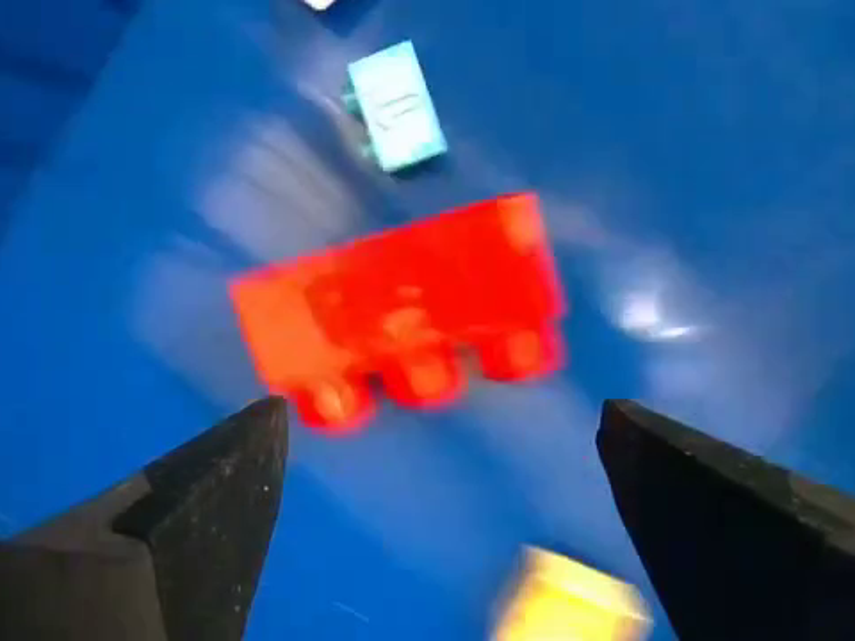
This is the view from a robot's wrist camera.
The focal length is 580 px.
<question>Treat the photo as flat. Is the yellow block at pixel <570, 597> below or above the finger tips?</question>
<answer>below</answer>
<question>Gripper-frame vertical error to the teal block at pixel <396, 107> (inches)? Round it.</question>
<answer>2 inches up</answer>
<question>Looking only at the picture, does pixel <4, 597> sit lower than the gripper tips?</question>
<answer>yes</answer>
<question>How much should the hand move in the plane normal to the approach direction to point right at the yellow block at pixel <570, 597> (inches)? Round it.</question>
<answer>2 inches to the right, 4 inches down</answer>
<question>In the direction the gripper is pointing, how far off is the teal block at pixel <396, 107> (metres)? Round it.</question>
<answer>0.10 metres</answer>
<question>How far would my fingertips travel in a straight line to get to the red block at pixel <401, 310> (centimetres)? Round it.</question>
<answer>8 centimetres</answer>
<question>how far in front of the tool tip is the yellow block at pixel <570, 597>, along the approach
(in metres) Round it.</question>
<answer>0.06 metres</answer>
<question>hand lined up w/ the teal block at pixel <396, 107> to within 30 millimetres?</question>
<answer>no</answer>
